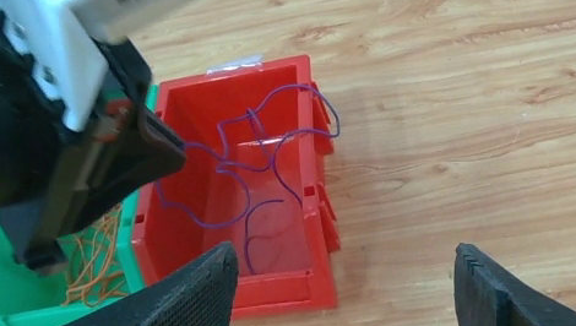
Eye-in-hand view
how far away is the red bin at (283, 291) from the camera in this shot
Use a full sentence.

The estimated depth of the red bin at (283, 291) from the camera is 33.9 centimeters.

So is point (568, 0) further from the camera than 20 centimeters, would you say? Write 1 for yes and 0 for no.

1

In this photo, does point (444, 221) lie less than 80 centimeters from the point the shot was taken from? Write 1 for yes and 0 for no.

1

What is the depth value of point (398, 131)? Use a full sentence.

Point (398, 131) appears at a camera distance of 43.1 centimeters.

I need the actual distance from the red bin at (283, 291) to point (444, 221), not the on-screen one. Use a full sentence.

Point (444, 221) lies at a distance from the red bin at (283, 291) of about 12.7 centimeters.

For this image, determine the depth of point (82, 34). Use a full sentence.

The z-distance from the camera to point (82, 34) is 15.5 centimeters.

